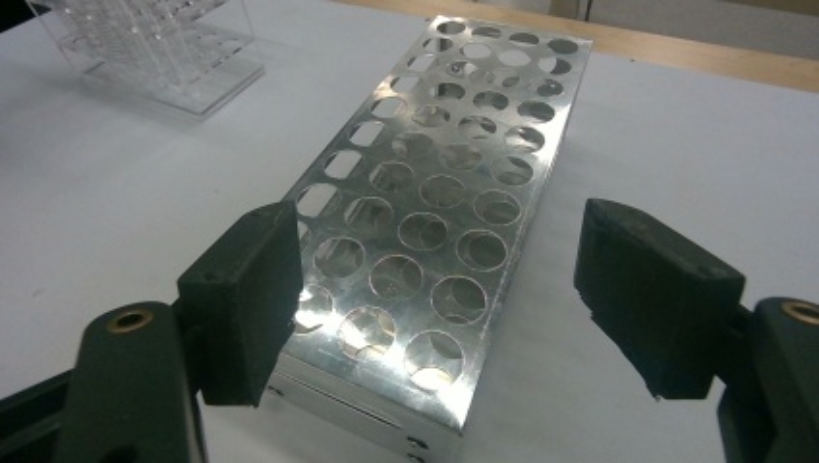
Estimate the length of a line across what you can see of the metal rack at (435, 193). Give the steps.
Real size ≈ 9.8 cm
Opposite edges: (299, 180), (518, 255)
Size in pixels = √((518 - 299)² + (255 - 180)²) = 231 px
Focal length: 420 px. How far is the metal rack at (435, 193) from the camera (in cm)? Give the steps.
Distance from the camera = focal length × real size / size in pixels = 420 × 9.8 / 231 = 17.8 cm
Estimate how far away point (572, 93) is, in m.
0.219
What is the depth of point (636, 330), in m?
0.082
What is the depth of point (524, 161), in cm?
18.9
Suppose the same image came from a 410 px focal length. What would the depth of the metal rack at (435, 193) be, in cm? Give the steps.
Distance from the camera = focal length × real size / size in pixels = 410 × 9.8 / 231 = 17.4 cm
